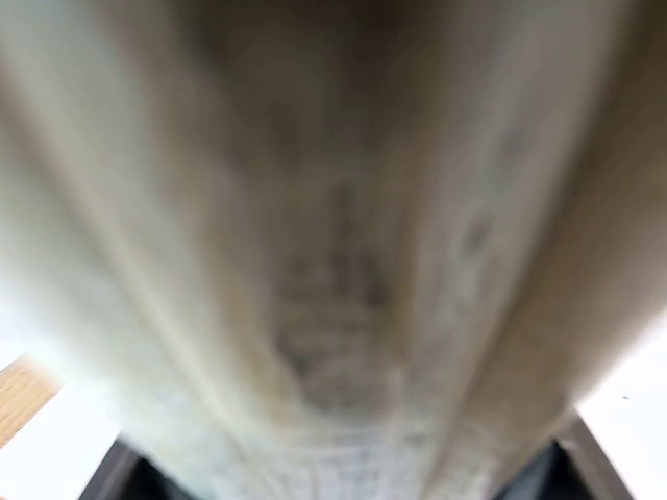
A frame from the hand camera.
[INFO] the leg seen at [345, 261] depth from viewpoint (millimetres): 38
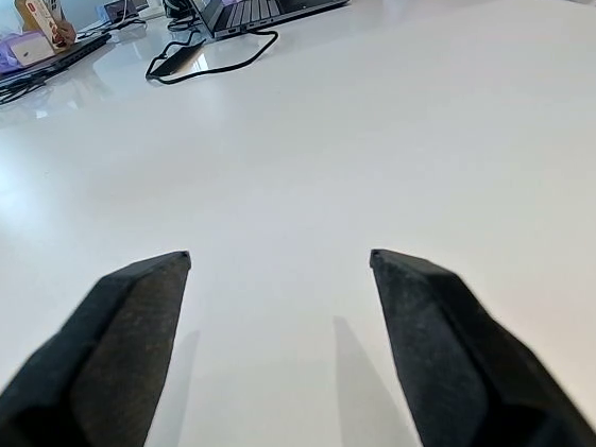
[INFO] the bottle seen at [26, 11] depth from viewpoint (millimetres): 721
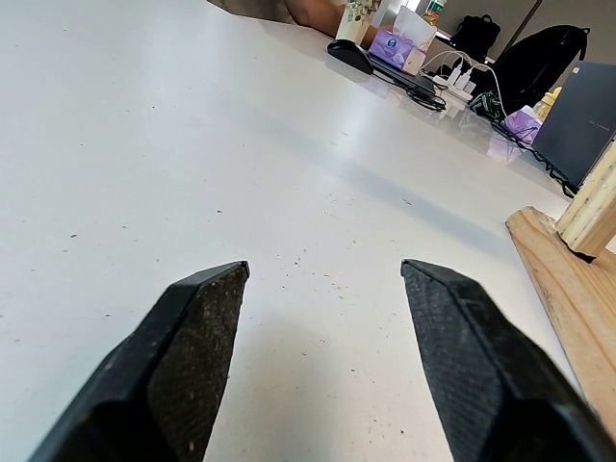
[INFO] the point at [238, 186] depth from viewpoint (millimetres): 159
